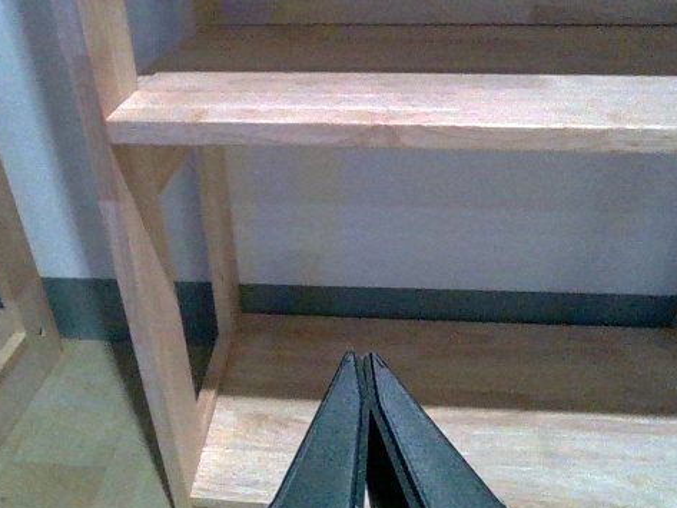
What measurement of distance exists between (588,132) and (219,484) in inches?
19.30

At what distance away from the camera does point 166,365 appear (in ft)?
1.606

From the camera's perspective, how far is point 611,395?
70.7 centimetres

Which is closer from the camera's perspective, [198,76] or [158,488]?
[198,76]

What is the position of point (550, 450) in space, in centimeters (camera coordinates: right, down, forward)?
(23.5, 21.8, 64.4)

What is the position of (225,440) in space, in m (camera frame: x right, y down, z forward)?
(-0.129, 0.212, 0.644)

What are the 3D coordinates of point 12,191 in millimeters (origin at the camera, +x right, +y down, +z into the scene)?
(-416, -80, 702)

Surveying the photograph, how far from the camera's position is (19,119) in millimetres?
679

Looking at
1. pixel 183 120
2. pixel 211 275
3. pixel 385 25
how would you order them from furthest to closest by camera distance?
pixel 211 275
pixel 385 25
pixel 183 120

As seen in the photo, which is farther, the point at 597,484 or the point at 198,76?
the point at 597,484

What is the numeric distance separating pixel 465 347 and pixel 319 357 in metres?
0.196

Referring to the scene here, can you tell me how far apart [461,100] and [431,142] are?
5.2 centimetres

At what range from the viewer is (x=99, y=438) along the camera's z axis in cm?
72.1

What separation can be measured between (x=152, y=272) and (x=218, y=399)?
29.7cm

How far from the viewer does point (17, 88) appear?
0.657 meters

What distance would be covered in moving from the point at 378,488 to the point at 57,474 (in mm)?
731

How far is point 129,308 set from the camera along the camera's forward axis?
1.417ft

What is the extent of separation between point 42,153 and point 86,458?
1.280ft

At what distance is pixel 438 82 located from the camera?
41.9 cm

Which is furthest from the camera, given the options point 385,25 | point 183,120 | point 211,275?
point 211,275

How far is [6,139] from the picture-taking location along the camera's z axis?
69.4 cm

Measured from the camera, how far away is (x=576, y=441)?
2.143 ft

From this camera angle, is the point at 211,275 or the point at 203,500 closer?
the point at 203,500
